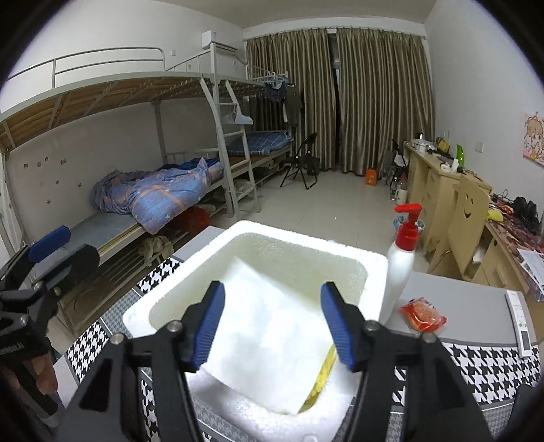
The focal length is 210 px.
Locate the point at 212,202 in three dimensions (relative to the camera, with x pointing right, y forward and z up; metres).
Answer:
(-0.698, 2.361, 0.342)

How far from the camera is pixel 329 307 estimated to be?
0.319 feet

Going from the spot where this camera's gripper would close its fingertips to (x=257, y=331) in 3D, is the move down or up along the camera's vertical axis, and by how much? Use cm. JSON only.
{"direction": "down", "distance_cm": 6.0}

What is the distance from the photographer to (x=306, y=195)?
8.674 ft

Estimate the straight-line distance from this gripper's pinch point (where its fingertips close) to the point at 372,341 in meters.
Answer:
0.07

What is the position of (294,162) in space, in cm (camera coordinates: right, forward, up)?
(33.6, 301.5, 103.9)

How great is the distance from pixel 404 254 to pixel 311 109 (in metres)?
3.68

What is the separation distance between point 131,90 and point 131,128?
2.344 ft

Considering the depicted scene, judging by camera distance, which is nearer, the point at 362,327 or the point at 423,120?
the point at 362,327

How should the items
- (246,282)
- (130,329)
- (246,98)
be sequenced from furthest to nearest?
(246,98)
(246,282)
(130,329)

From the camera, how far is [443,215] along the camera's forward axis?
123.8 centimetres

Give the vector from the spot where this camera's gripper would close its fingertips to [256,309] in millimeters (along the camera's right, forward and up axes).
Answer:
(-17, 76, -44)

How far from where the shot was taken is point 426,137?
243.8 centimetres

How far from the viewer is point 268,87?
2.33m

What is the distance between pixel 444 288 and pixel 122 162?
8.626ft

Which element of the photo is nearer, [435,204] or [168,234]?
[435,204]

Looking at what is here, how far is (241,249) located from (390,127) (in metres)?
3.62

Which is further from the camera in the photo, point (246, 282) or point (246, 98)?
point (246, 98)

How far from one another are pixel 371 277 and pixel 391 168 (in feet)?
10.32

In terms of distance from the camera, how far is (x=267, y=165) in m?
3.15

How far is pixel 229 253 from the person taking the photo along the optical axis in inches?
8.62

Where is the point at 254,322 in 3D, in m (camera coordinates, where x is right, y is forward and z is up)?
(-0.018, 0.192, -0.090)

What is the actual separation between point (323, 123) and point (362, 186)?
132.3cm

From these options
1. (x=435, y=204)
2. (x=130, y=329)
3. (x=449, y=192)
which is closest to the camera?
(x=130, y=329)

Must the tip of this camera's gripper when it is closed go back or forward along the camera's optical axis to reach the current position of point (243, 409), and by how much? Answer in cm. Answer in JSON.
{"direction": "back", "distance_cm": 5.0}

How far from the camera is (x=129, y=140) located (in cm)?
177.3

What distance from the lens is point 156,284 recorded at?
0.39 m
